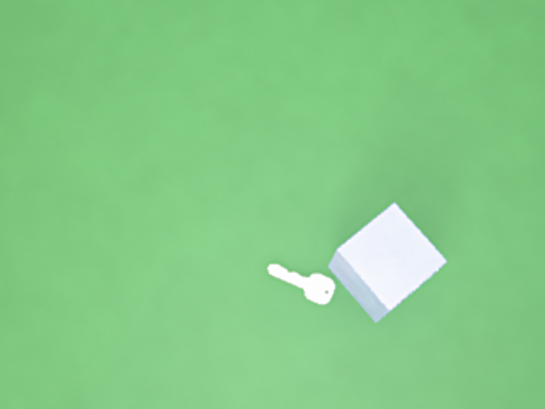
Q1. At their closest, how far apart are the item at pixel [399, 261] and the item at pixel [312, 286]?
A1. 0.6 centimeters

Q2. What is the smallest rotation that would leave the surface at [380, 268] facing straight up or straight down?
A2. 0 deg

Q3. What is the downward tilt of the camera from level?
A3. 72 deg

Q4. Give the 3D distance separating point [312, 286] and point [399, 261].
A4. 8.1 centimeters

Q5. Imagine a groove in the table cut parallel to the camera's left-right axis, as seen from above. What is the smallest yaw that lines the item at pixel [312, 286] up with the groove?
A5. 23 deg

